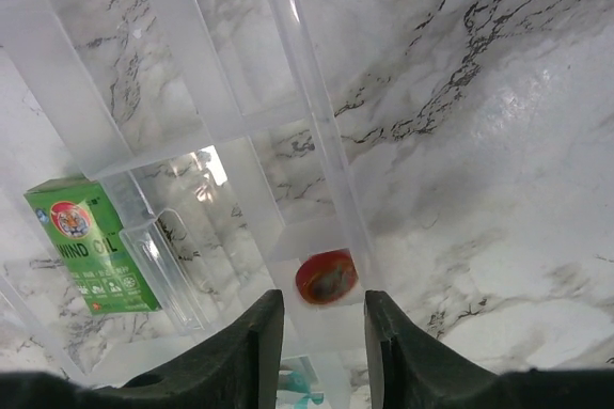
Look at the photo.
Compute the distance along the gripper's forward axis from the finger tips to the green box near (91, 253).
around 0.8 inches
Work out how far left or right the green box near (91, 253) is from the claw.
3.5 inches left
